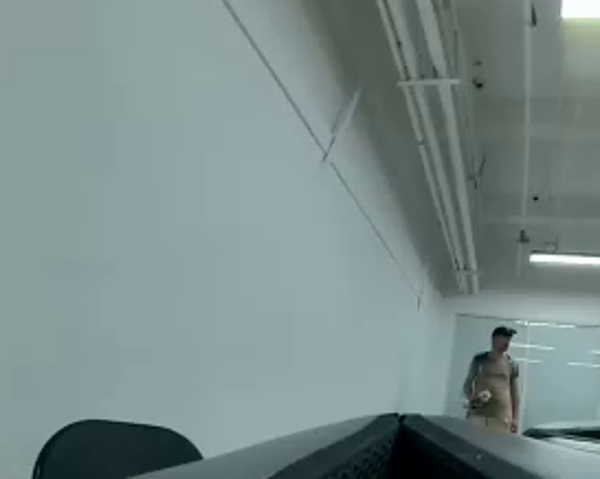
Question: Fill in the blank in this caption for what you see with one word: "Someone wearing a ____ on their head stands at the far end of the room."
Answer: cap

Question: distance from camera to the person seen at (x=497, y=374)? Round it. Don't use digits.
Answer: two hundred fifty-nine centimetres

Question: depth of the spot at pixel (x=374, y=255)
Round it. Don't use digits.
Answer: two hundred thirty-two centimetres

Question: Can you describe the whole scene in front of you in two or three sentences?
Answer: I'm looking up at an angle in a room with a large pale wall on the left and pipes running along near the ceiling, which has bright lights. In the distance at the lower right, a person in a dark cap stands in front of what looks like a glass partition. Dark objects, one with a rounded top, fill the bottom edge of my view.

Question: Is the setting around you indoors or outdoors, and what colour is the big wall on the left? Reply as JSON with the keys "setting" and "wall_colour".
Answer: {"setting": "indoors", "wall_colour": "white"}

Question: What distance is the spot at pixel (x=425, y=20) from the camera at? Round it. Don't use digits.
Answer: one hundred thirty-seven centimetres

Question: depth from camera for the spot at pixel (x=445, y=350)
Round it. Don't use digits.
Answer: four hundred eight centimetres

